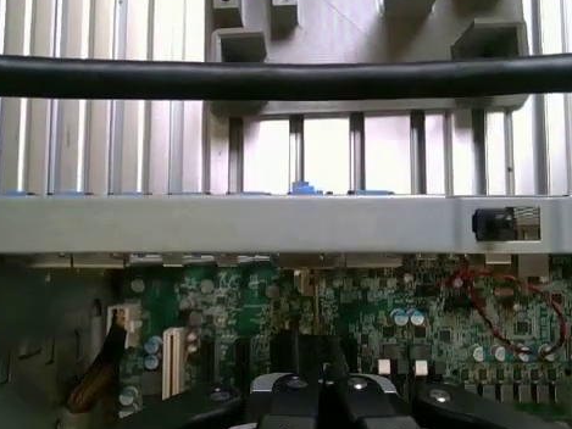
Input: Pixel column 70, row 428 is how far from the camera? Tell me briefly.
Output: About 0.238 m.
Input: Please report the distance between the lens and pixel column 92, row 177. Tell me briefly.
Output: Approximately 0.309 m.
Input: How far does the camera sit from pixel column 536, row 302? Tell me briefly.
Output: Somewhere near 0.284 m.
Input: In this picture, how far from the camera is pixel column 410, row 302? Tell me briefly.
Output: Roughly 0.284 m.
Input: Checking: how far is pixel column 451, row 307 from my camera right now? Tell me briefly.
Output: 0.283 m.
